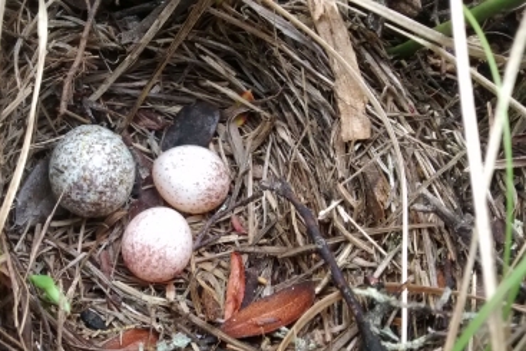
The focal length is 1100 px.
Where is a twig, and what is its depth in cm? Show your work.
Location: (218, 217)
Endpoints: (194, 242), (263, 191)
Size in the image = √((263 − 194)² + (242 − 191)²) = 86 px
Physical size ≈ 1.9 cm
Distance = focal length × physical size / size in the image = 1100 × 1.9 / 86 = 24.3 cm
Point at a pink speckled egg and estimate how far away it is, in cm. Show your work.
Location: (191, 178)
Endpoints: (154, 162), (227, 194)
Size in the image = √((227 − 154)² + (194 − 162)²) = 80 px
Physical size ≈ 1.7 cm
Distance = focal length × physical size / size in the image = 1100 × 1.7 / 80 = 23.4 cm
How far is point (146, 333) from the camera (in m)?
0.22
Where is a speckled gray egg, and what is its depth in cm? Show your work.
Location: (92, 171)
Endpoints: (85, 125), (98, 215)
Size in the image = √((98 − 85)² + (215 − 125)²) = 91 px
Physical size ≈ 1.9 cm
Distance = focal length × physical size / size in the image = 1100 × 1.9 / 91 = 23.0 cm
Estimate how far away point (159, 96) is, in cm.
24.5
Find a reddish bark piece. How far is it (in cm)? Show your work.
Location: (271, 311)
Endpoints: (225, 333), (314, 291)
Size in the image = √((314 − 225)² + (333 − 291)²) = 98 px
Physical size ≈ 2.0 cm
Distance = focal length × physical size / size in the image = 1100 × 2.0 / 98 = 22.4 cm
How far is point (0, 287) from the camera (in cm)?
20.4
